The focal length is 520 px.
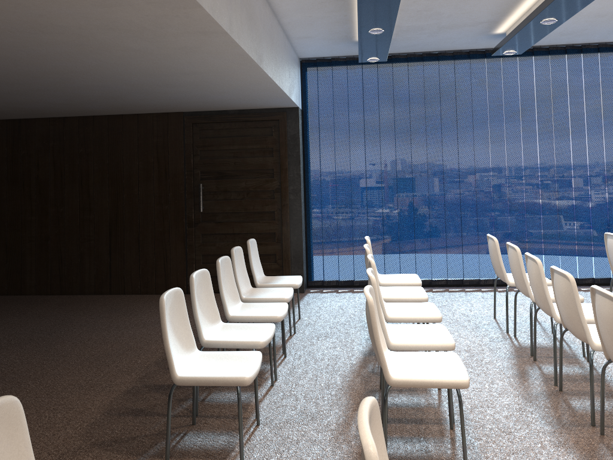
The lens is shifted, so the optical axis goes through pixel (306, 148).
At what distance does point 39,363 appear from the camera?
4.54 meters

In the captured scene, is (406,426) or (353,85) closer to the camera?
(406,426)

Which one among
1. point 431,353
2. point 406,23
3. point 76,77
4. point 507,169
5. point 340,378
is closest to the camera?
point 431,353

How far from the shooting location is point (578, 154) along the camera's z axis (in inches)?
268

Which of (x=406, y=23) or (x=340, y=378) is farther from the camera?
(x=406, y=23)

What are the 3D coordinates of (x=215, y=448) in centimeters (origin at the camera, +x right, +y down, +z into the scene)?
(-52, 173, 303)

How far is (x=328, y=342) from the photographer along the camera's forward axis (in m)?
4.87

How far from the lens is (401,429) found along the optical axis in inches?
126

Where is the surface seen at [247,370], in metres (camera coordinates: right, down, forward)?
(-0.33, 1.26, 2.97)

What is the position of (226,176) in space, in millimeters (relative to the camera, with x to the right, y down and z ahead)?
(-1083, 372, 7107)

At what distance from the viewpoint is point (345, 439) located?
309cm

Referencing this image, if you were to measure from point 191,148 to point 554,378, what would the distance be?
502 cm

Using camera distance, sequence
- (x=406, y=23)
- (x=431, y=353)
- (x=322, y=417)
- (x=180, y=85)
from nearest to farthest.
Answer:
(x=431, y=353), (x=322, y=417), (x=180, y=85), (x=406, y=23)

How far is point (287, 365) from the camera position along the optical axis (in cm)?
431

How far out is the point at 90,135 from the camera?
7270 millimetres

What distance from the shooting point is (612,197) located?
675 centimetres

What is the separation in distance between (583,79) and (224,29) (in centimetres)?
551

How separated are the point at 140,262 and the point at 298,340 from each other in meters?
3.07

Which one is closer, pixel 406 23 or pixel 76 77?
pixel 76 77

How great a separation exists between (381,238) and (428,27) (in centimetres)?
285

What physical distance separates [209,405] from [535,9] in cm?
423

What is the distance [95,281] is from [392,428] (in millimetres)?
5230

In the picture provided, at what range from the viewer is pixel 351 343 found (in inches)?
190
